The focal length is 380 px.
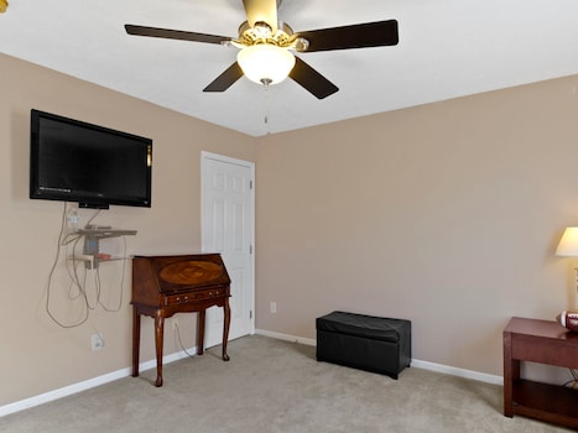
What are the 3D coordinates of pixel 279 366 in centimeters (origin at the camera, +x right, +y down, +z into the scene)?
(-8, 136, 344)

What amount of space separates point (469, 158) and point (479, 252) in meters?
0.80

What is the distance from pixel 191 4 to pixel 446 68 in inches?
69.2

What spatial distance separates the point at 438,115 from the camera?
11.0ft

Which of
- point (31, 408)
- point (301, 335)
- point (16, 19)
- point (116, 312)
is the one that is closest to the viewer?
point (16, 19)

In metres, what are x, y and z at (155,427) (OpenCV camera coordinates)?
(-0.83, 1.32, 2.40)

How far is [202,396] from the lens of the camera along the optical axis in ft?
9.32

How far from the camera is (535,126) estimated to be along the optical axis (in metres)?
2.90

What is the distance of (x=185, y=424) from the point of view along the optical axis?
243cm

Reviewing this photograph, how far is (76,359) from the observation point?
298 centimetres

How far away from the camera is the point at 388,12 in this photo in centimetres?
207

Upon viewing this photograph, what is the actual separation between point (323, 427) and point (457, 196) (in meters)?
2.13

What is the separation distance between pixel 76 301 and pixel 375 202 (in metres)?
2.69

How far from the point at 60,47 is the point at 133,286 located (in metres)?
1.86

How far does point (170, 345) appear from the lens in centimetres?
362

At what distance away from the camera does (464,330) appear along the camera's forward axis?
10.4 ft

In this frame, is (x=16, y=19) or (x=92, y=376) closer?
(x=16, y=19)

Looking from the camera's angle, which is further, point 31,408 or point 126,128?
point 126,128

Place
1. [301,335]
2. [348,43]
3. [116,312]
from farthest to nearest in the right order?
[301,335] > [116,312] > [348,43]

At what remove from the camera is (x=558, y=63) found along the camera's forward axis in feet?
8.50

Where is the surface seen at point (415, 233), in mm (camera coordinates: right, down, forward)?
(1162, 156, 3454)

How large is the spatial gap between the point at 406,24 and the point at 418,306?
7.67 feet

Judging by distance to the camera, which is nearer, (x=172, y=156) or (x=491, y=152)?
(x=491, y=152)
